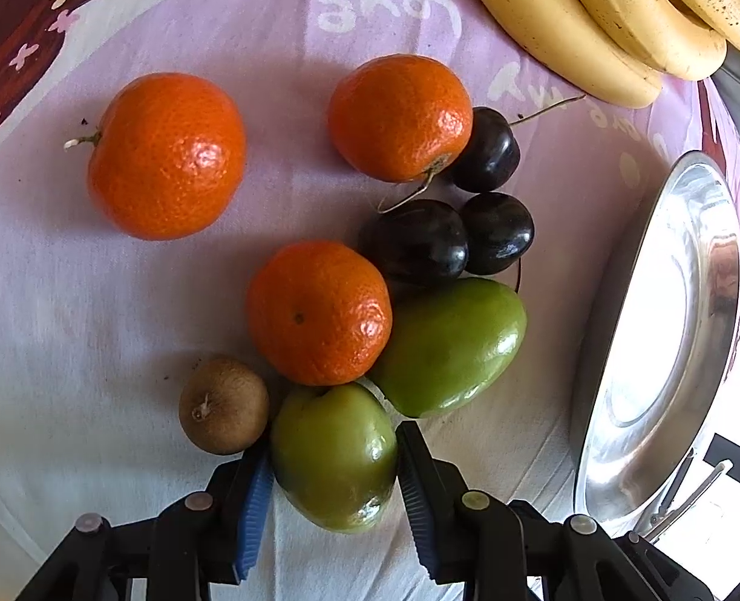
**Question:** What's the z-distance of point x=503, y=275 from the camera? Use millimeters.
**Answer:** about 140mm

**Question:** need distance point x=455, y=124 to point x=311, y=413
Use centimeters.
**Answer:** about 8.6cm

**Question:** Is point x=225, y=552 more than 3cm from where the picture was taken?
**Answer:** yes

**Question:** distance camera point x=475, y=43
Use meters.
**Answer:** about 0.123m

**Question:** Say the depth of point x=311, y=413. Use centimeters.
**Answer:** about 9.3cm

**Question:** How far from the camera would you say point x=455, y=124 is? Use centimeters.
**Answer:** about 9.0cm

